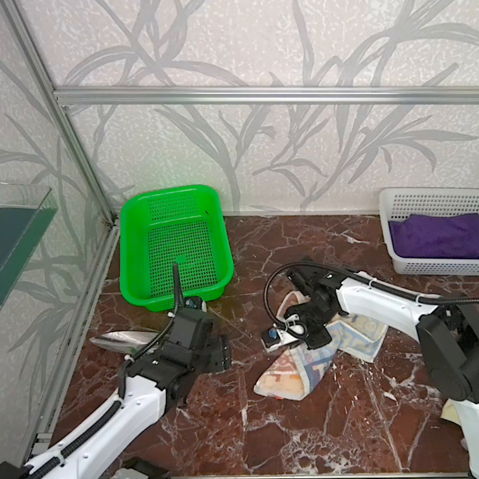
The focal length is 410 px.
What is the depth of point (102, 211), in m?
1.234
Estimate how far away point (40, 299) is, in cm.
95.1
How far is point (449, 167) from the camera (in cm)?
116.9
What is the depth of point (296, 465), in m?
0.801
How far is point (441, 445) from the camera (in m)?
0.826
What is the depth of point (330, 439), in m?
0.834
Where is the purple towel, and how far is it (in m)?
(462, 234), 1.152 m
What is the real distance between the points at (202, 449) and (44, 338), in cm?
46.6
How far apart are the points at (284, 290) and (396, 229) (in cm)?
35.8
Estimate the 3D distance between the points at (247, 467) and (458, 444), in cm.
42.4
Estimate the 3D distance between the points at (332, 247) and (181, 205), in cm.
45.9
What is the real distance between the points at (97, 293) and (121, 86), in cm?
52.8
